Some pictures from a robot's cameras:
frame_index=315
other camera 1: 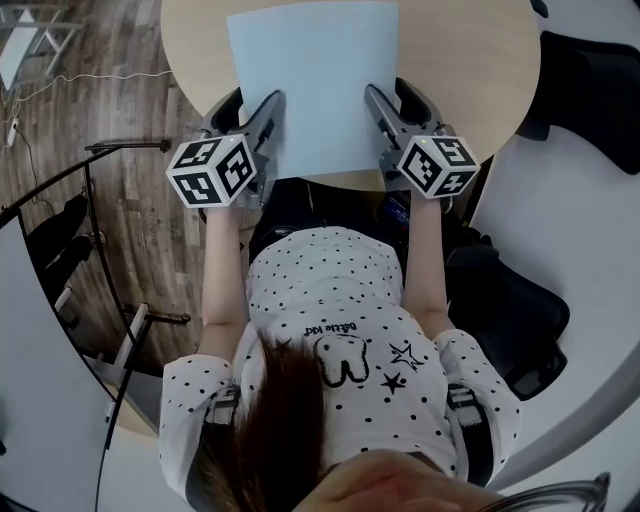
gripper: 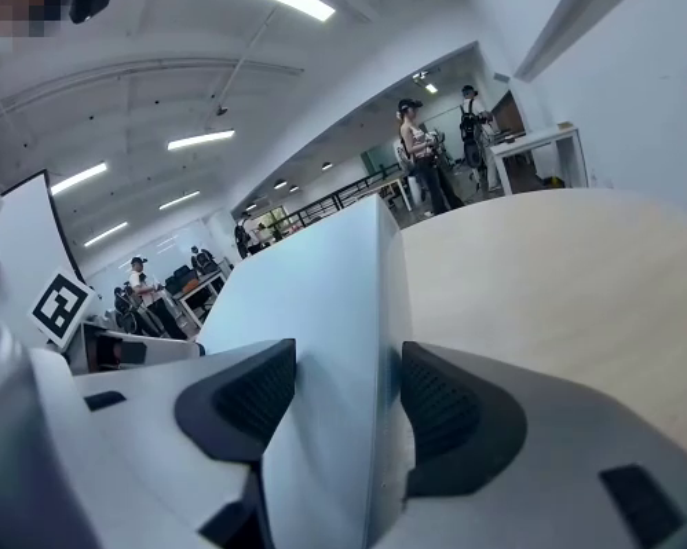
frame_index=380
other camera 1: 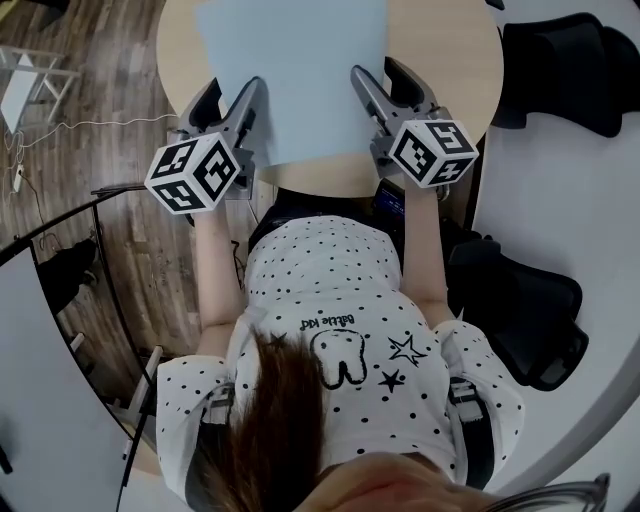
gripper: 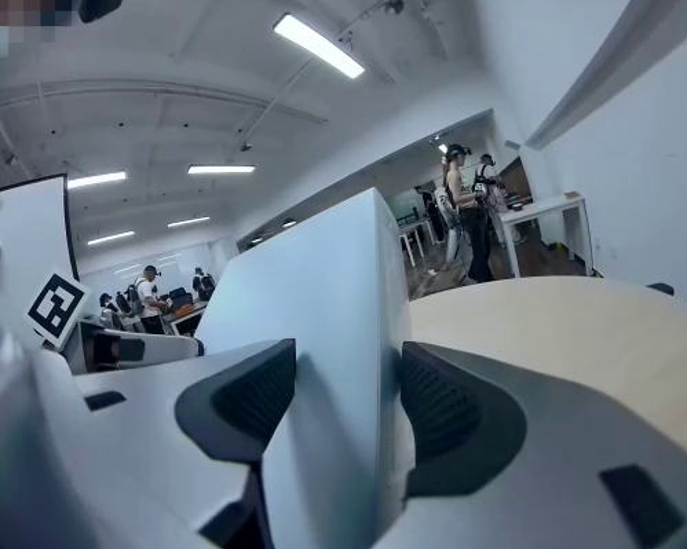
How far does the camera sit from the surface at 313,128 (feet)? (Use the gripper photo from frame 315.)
10.9 ft

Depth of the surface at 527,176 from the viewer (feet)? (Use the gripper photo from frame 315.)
8.0 ft

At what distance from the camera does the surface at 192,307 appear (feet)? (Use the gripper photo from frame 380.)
9.4 ft

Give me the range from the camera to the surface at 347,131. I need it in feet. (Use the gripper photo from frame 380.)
10.7 ft

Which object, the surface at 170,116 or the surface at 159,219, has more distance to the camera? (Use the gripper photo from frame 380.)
the surface at 159,219

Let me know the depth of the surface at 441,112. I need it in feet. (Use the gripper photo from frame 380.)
7.5 ft

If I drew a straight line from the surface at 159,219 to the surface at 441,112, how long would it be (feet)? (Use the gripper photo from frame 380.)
24.0 ft

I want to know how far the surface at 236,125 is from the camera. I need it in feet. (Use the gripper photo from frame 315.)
12.1 ft

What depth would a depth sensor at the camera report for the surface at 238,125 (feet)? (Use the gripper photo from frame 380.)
9.6 ft

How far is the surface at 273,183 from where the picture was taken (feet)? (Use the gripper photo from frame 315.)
16.1 ft

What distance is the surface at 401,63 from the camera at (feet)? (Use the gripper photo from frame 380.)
6.8 ft

